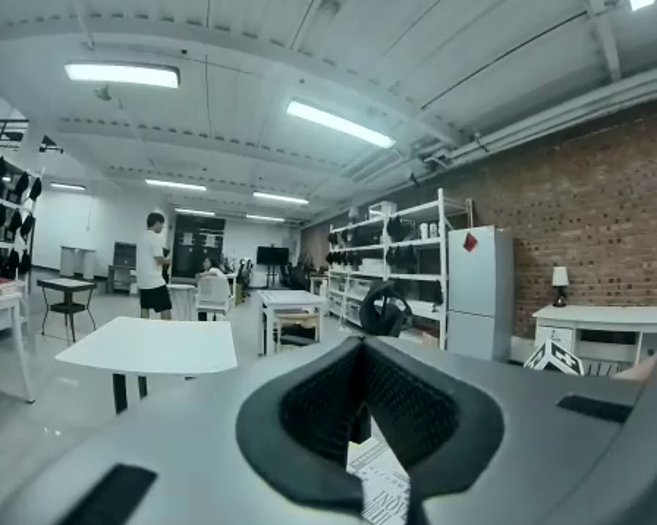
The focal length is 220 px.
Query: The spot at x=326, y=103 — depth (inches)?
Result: about 82.9 in
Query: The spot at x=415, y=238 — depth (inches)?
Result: about 127.1 in
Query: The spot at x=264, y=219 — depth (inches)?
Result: about 210.7 in
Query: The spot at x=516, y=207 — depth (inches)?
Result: about 76.0 in
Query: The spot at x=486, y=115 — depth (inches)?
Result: about 73.2 in
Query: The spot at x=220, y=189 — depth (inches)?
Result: about 183.8 in
